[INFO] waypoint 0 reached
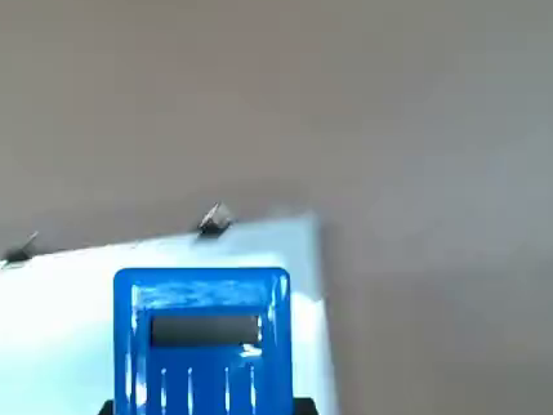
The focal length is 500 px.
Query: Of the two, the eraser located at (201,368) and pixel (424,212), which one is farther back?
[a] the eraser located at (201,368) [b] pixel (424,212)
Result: b
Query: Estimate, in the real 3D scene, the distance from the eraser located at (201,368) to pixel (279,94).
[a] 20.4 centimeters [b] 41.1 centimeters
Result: a
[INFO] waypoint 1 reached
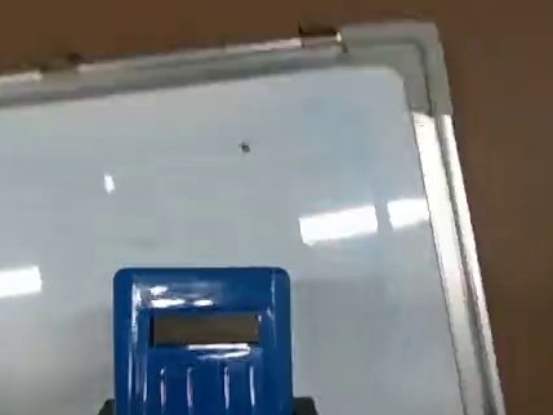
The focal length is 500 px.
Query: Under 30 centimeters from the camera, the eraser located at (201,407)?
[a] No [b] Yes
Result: b
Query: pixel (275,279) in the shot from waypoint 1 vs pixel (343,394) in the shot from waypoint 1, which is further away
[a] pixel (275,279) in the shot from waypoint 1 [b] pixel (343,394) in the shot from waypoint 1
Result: b
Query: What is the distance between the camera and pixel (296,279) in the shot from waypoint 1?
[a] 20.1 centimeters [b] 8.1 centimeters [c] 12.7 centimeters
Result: a
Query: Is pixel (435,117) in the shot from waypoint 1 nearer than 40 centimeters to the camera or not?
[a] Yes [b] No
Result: a
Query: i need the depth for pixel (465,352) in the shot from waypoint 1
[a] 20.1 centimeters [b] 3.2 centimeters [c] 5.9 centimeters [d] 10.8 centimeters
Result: a
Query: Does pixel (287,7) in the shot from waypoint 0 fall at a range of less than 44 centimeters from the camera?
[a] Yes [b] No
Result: a
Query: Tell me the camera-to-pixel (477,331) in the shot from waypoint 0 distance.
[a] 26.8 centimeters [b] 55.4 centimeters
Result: a
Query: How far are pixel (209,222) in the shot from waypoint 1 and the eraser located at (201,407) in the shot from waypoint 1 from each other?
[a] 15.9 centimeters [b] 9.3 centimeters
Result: b
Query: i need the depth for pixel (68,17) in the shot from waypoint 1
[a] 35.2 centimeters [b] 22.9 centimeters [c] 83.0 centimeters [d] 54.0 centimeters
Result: b
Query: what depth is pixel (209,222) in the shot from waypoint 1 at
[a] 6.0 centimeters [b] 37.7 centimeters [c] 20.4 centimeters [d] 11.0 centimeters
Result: c
